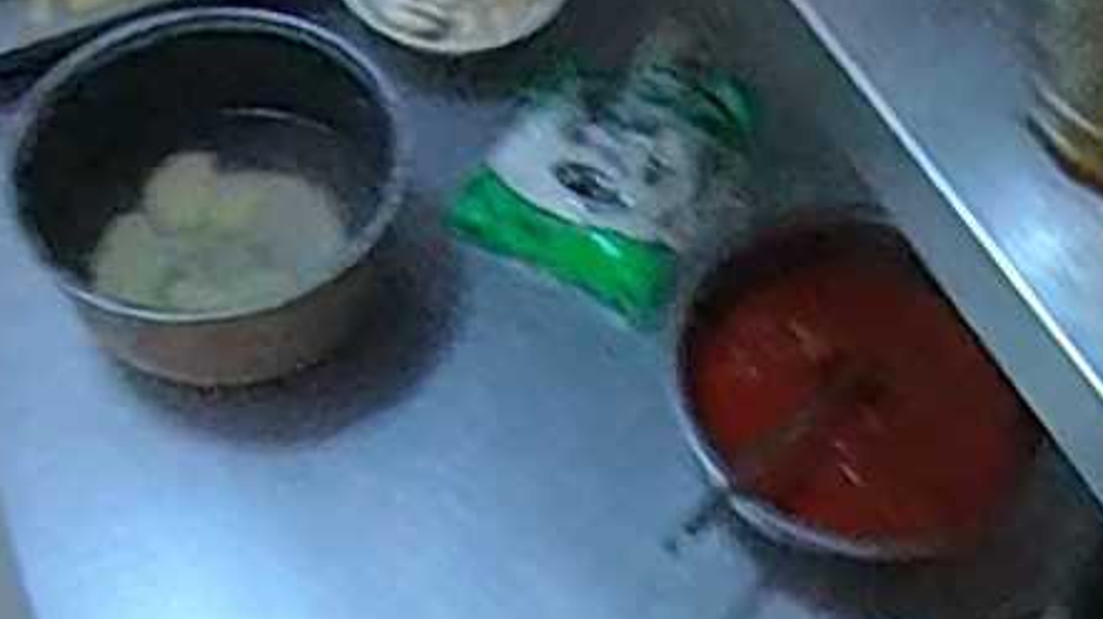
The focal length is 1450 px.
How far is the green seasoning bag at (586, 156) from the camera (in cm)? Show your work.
Edges: (699, 41), (545, 275)
True size ≈ 17.0 cm
Size in the image = sqrt((699 - 545)^2 + (275 - 41)^2) = 280 px
Depth = focal length * true size / size in the image = 1450 * 17.0 / 280 = 88.0 cm
